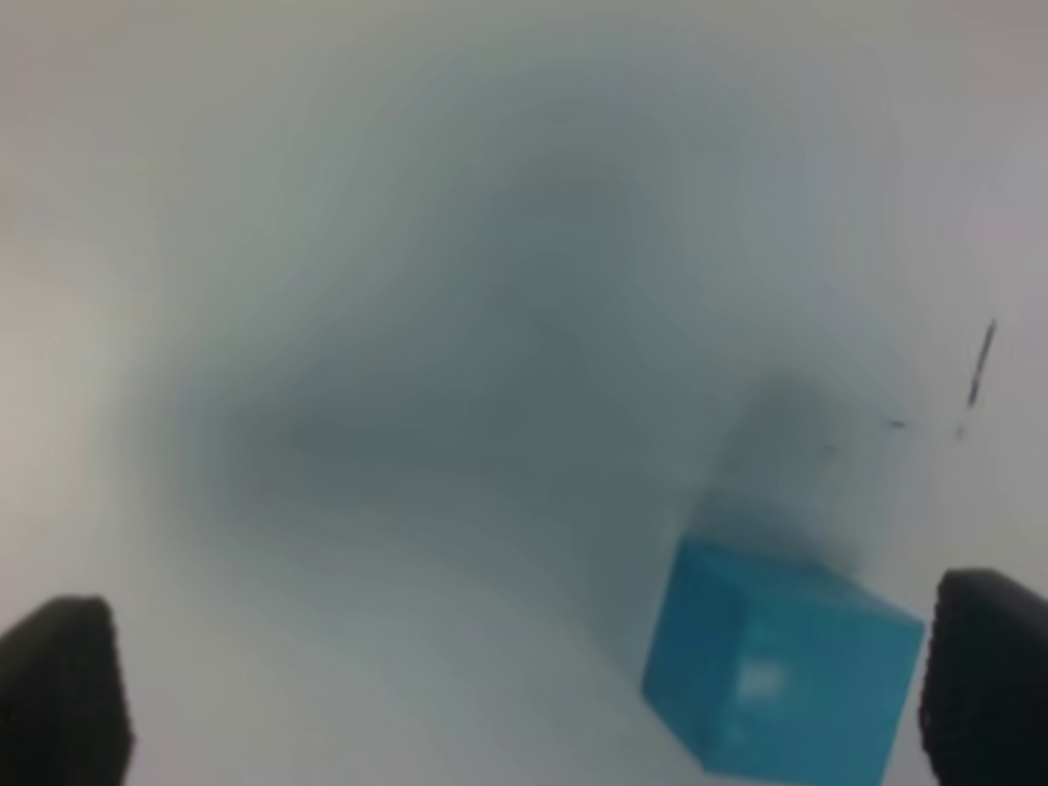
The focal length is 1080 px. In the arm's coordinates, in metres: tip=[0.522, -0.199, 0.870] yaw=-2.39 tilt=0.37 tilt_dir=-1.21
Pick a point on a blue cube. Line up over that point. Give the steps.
Blue cube: at (779, 680)
Going straight down, the gripper lands at: (409, 482)
Error right in the image ≈ 0.068 m
Error up in the image ≈ -0.035 m
Image right, in the arm's axes = (cos(yaw), sin(yaw)) = (cos(-2.39), sin(-2.39)) = (-0.731, -0.683)
Image up, in the arm's axes = (-sin(yaw), cos(yaw)) = (0.683, -0.731)
Move = error right * image right + error up * image up = 0.068 * (-0.731, -0.683) + (-0.035) * (0.683, -0.731) = (-0.074, -0.021) m
Target = tip + move = (0.522, -0.199) + (-0.074, -0.021) = (0.448, -0.220) m
Distance to move = sqrt((-0.074)^2 + (-0.021)^2) = 0.077 m
Lined up before moving (within 0.02 m)? 0.077 >= 0.02, so no
